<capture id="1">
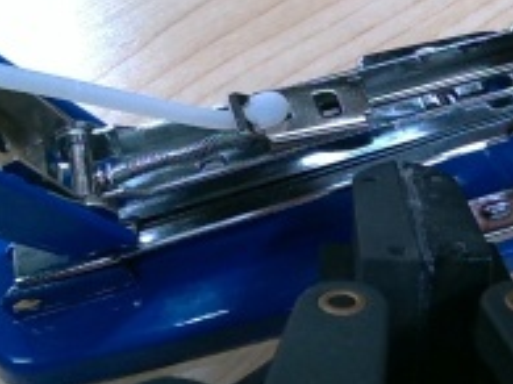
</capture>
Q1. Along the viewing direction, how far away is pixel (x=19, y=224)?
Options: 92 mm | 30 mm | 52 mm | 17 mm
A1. 92 mm

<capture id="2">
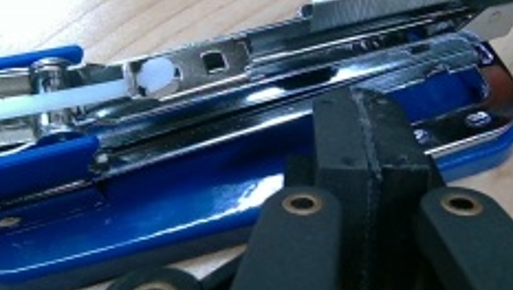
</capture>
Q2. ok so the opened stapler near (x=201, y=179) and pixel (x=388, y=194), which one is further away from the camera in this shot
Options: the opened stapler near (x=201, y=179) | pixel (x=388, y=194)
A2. the opened stapler near (x=201, y=179)

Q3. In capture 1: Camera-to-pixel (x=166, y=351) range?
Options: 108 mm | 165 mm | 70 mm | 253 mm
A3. 108 mm

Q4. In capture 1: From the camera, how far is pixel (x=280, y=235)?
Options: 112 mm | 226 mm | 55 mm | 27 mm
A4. 112 mm

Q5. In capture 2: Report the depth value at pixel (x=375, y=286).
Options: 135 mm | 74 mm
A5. 74 mm

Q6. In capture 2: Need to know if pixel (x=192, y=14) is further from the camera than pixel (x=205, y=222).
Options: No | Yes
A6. Yes

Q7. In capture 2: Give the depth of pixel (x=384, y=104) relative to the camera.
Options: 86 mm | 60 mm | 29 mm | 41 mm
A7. 86 mm

